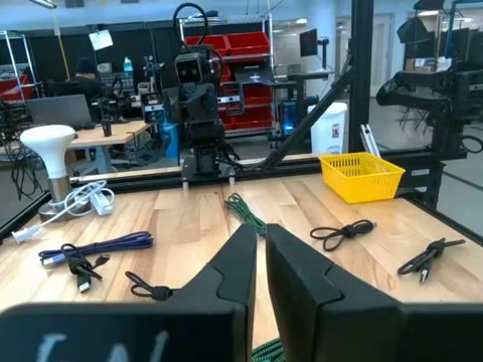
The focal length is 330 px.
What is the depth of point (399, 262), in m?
0.42
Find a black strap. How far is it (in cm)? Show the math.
Position in the image: (360, 227)
Edge pixels: (319, 240), (371, 231)
Apparent span = √((371 − 319)² + (240 − 231)²) = 53 px
Physical span ≈ 8.3 cm
Depth = focal length × physical span / apparent span = 330 × 8.3 / 53 = 51.7 cm
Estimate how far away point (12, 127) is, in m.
1.99
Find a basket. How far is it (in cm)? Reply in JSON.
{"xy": [377, 176], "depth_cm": 57.6}
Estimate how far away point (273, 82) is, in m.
3.57
